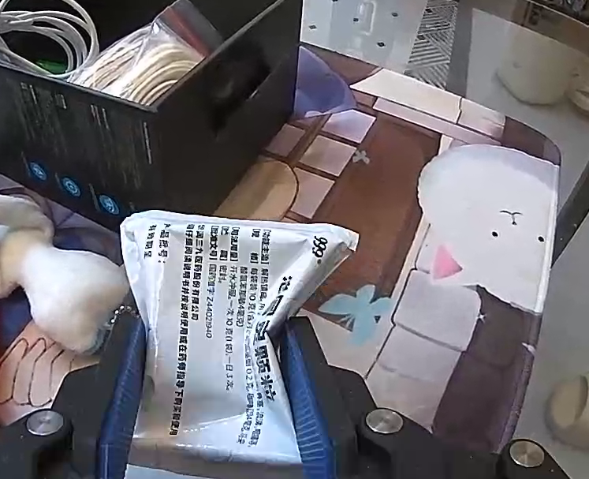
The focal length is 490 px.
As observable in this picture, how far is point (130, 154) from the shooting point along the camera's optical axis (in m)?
0.15

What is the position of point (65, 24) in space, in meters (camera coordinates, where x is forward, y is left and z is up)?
(0.222, 0.121, 0.117)

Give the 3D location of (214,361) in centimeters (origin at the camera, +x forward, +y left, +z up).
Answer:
(11.3, 1.9, -2.9)

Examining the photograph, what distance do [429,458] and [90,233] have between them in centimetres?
17.2

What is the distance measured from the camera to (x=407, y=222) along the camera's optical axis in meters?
0.22

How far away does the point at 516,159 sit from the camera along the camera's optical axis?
258mm

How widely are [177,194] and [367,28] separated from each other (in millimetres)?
308

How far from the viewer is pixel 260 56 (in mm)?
191

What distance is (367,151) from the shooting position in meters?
0.25

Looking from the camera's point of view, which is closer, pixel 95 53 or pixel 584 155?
pixel 95 53

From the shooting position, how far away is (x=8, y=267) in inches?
6.31

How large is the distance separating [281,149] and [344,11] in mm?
250

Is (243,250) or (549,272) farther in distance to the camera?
(549,272)

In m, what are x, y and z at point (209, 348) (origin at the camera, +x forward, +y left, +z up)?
(0.113, 0.020, -0.026)

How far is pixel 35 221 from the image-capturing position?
170mm

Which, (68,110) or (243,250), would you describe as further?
(68,110)

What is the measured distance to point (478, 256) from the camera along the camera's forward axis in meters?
0.21

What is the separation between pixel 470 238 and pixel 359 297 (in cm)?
6.6

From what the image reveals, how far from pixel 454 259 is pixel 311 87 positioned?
0.449 feet

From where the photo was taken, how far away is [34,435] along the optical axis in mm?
67

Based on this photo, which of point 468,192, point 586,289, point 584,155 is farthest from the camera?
point 586,289

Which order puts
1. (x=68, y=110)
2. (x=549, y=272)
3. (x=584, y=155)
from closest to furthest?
(x=68, y=110) < (x=549, y=272) < (x=584, y=155)
